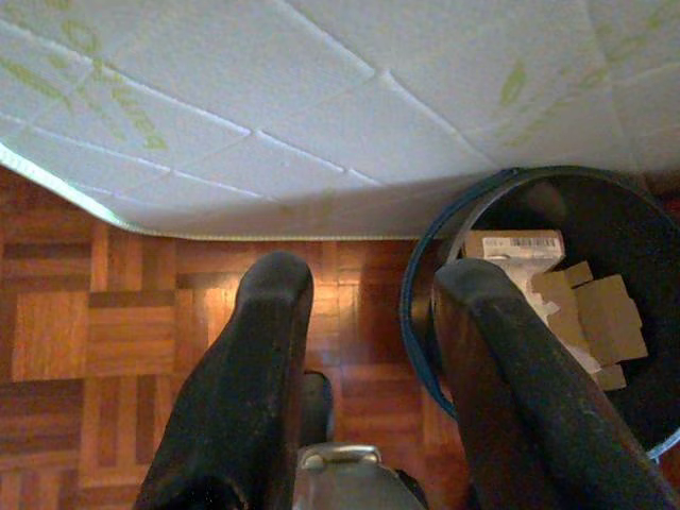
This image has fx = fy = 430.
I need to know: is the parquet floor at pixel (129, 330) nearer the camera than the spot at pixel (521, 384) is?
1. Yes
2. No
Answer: 2. No
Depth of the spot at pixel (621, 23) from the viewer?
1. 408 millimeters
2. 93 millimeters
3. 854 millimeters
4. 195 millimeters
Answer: 4. 195 millimeters
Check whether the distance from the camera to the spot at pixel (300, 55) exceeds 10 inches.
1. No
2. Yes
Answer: 1. No
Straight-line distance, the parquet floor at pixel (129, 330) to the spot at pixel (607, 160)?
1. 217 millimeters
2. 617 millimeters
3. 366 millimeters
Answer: 2. 617 millimeters
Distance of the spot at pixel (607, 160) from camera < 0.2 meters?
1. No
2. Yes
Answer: 1. No
